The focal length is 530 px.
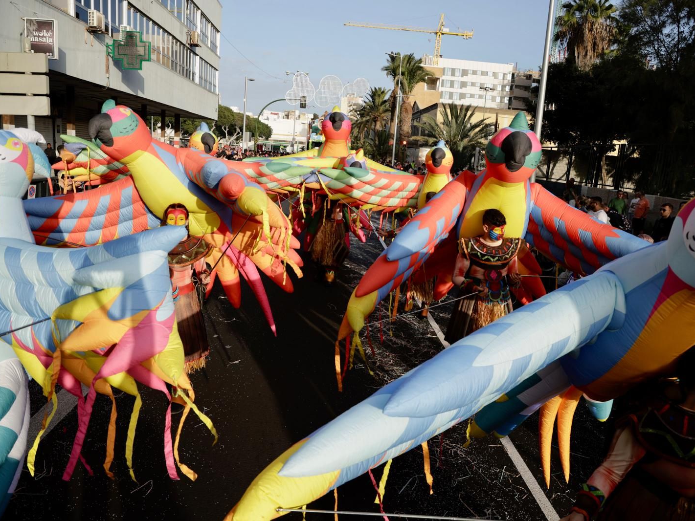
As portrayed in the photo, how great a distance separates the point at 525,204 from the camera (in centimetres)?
378

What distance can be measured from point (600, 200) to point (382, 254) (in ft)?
18.6

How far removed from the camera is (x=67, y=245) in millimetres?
4171

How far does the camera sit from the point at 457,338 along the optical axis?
4.47 meters

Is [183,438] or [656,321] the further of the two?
[183,438]

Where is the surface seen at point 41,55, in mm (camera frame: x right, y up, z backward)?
(-3600, 2407, -6211)

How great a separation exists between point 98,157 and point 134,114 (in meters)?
1.41

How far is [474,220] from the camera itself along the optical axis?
3.90 metres

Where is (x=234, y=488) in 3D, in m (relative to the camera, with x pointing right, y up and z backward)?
(-0.73, -1.47, -3.41)

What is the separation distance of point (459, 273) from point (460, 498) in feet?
5.41

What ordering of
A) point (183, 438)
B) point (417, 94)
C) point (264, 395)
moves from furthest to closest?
1. point (417, 94)
2. point (264, 395)
3. point (183, 438)

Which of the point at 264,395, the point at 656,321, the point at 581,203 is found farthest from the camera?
the point at 581,203

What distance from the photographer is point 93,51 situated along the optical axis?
1649cm

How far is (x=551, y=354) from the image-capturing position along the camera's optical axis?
6.28 ft

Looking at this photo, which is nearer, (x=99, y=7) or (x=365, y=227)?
(x=365, y=227)

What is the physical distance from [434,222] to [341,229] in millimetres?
5083

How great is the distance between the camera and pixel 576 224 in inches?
134

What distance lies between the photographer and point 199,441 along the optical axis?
3.93m

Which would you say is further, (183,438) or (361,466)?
(183,438)

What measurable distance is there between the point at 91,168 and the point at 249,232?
5.68 feet

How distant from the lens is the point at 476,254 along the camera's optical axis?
3.94m

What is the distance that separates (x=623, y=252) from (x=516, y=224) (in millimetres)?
896

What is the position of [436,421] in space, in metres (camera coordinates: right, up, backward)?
(0.30, -0.55, -1.79)
